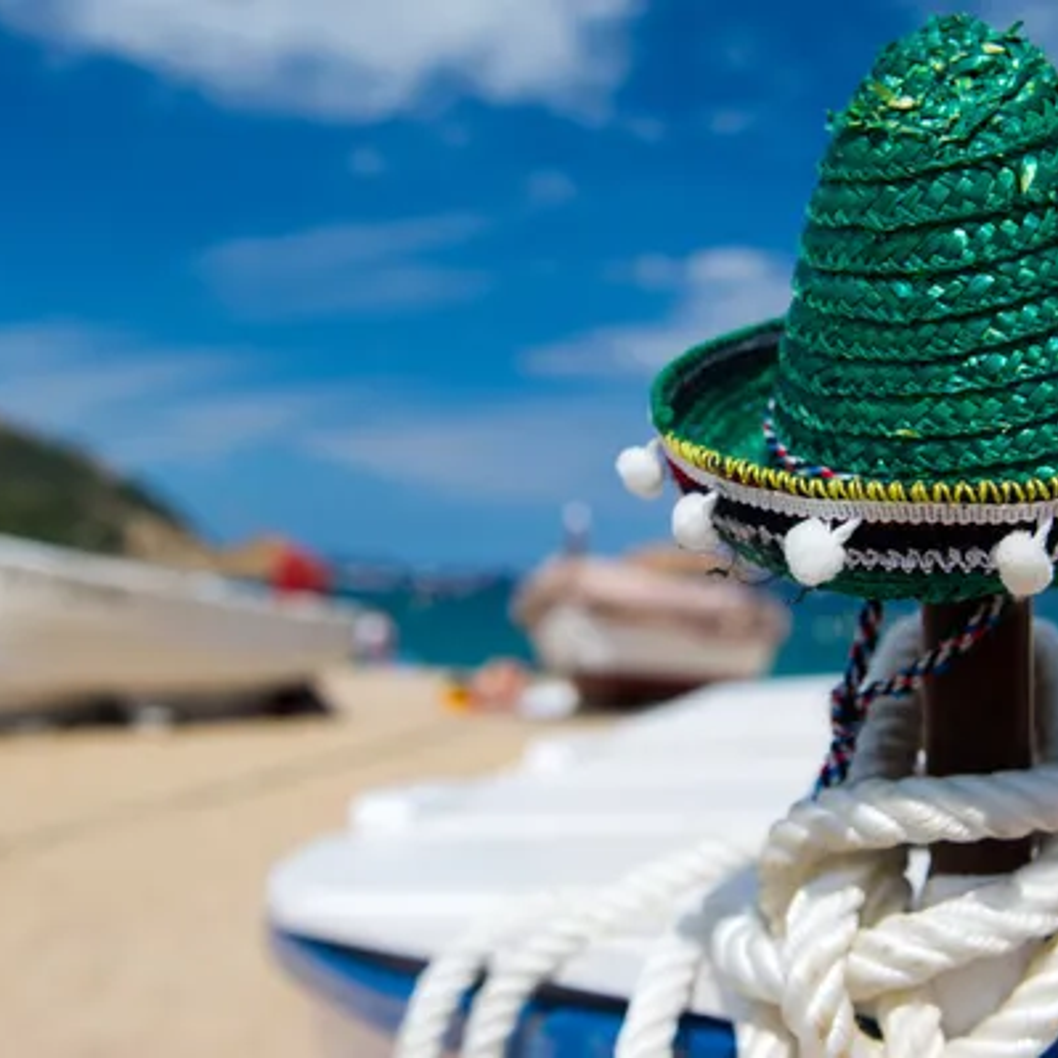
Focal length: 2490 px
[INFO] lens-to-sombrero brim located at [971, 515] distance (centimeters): 46.8
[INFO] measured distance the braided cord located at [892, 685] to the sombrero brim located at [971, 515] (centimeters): 6.7
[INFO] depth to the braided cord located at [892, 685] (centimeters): 52.4
